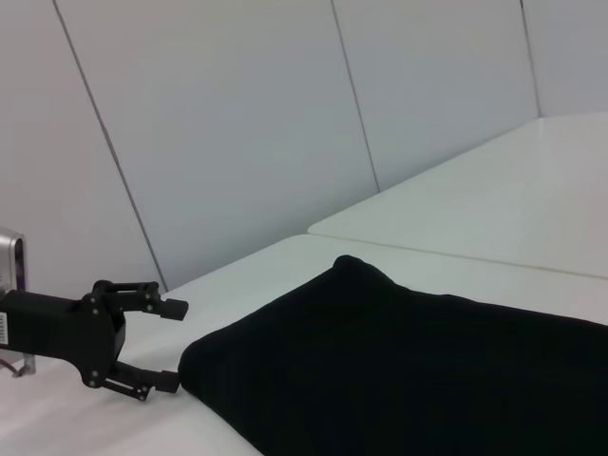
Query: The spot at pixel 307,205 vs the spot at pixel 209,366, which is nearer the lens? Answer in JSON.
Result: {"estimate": "spot at pixel 209,366"}
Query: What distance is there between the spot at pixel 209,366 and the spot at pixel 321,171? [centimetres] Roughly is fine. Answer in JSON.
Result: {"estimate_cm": 50}
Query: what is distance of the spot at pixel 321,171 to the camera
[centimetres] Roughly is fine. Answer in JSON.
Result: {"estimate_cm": 92}
